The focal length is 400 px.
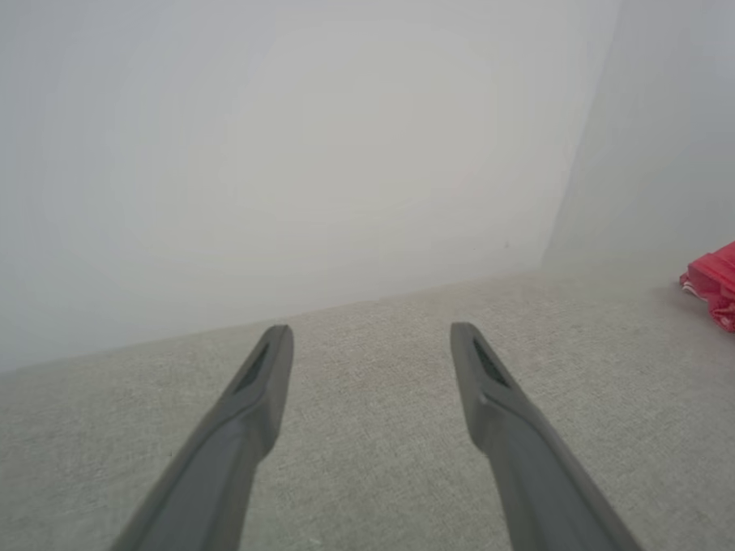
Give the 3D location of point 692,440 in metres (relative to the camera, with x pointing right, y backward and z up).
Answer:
(0.165, -0.195, -0.084)

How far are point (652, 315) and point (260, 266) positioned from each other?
14.53 inches

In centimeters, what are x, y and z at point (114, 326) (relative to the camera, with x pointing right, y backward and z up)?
(-25.2, -39.7, -5.1)

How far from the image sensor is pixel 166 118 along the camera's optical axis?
33.9cm

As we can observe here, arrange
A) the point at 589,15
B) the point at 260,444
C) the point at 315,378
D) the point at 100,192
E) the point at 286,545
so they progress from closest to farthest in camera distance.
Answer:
1. the point at 260,444
2. the point at 286,545
3. the point at 315,378
4. the point at 100,192
5. the point at 589,15

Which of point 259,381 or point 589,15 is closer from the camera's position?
point 259,381

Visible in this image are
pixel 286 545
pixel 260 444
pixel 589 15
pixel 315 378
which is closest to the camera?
pixel 260 444

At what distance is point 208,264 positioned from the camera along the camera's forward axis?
0.415 metres

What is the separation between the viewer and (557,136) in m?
0.577

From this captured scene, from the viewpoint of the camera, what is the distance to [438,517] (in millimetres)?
163

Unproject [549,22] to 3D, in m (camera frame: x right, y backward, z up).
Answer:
(0.226, -0.478, 0.316)

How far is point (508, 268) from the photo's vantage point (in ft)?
2.155

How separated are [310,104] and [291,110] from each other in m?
0.021

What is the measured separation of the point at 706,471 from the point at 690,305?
17.9 cm

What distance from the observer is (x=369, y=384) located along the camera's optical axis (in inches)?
9.11

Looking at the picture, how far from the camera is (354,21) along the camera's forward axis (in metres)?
0.368

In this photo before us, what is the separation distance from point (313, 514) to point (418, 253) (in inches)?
16.19

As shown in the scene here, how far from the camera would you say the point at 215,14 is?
0.316m

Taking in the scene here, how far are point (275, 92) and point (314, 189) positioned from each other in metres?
0.104

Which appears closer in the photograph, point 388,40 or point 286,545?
point 286,545

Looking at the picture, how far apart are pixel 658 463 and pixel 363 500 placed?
0.462 feet

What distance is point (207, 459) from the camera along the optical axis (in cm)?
6.9

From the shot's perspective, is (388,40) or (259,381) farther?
(388,40)
